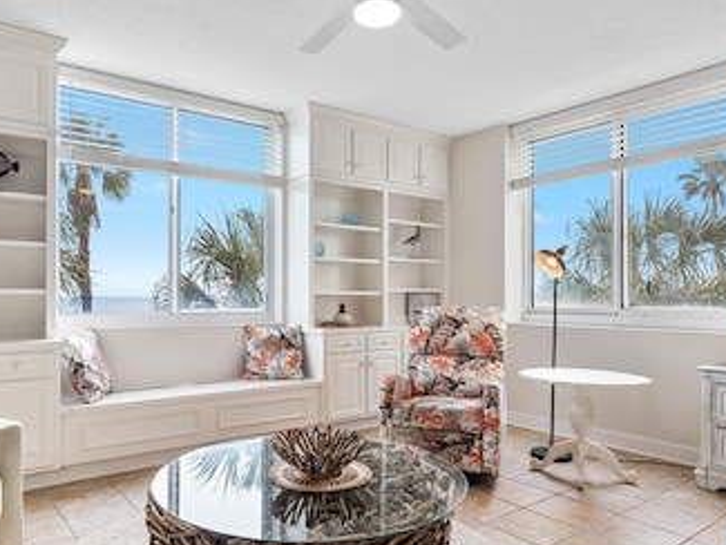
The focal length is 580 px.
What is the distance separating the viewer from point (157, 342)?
154 inches

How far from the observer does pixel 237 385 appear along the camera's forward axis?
13.1 feet

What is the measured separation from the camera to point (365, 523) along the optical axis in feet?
5.62

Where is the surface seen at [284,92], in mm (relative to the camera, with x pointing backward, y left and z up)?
(-4165, 581, 1275)

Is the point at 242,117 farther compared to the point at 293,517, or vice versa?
the point at 242,117

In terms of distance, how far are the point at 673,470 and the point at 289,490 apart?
2.80 meters

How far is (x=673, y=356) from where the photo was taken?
3.96 meters

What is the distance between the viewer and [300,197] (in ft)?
14.7

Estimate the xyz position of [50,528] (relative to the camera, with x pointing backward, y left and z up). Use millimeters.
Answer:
(-2569, 1484, -1212)

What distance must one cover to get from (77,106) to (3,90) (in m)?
0.66

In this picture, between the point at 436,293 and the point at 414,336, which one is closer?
the point at 414,336

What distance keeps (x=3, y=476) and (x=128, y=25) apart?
7.68 feet

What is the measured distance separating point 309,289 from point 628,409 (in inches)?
95.4

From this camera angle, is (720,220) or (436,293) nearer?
(720,220)

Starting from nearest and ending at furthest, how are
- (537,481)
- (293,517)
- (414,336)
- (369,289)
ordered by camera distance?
(293,517) → (537,481) → (414,336) → (369,289)

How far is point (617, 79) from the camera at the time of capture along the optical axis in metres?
4.07

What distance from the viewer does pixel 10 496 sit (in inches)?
79.1

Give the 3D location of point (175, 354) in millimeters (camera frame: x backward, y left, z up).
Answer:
(-3999, 1352, -589)

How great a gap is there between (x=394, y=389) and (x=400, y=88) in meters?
2.09

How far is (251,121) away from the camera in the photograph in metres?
4.52

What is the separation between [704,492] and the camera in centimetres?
326

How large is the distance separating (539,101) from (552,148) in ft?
1.73

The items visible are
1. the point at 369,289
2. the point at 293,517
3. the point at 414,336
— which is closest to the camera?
the point at 293,517
